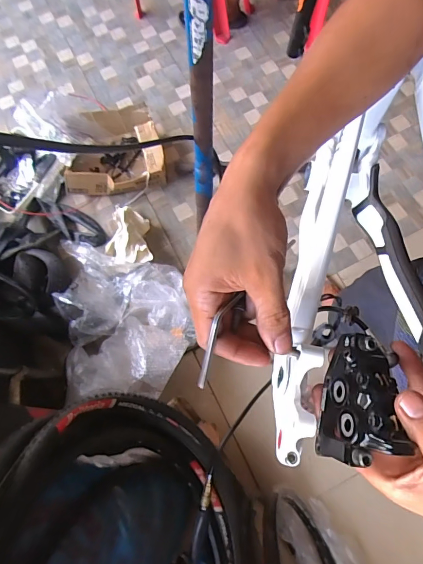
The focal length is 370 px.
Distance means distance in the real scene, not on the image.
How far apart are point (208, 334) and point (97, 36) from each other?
2006 millimetres

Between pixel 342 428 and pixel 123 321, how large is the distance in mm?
1064

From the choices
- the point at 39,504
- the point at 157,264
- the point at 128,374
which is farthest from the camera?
the point at 157,264

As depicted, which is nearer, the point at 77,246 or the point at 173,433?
the point at 173,433

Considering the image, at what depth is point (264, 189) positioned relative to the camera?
25.0 cm

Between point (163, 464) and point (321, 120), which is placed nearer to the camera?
point (321, 120)

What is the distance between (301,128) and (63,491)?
69.8 cm

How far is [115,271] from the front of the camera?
4.430 feet

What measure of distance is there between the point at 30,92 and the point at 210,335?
1.867 meters

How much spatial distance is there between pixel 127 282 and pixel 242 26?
132.6 centimetres

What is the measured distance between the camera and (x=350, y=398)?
243mm

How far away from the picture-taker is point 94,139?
141.7cm

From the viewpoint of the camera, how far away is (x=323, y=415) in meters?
0.287

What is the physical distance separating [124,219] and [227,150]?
0.548 meters

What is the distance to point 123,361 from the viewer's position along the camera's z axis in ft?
3.950

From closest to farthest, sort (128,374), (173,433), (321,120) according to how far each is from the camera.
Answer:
(321,120)
(173,433)
(128,374)

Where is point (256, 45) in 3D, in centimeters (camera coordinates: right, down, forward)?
(20.9, -109.1, 166.1)

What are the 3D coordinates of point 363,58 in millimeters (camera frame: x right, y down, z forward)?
(112, -165, 264)

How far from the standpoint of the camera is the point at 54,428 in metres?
0.661

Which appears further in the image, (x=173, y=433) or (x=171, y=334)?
(x=171, y=334)

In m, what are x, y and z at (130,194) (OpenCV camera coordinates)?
(-0.325, -0.353, 1.487)

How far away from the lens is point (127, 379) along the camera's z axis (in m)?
1.164

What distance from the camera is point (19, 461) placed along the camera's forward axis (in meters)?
0.608
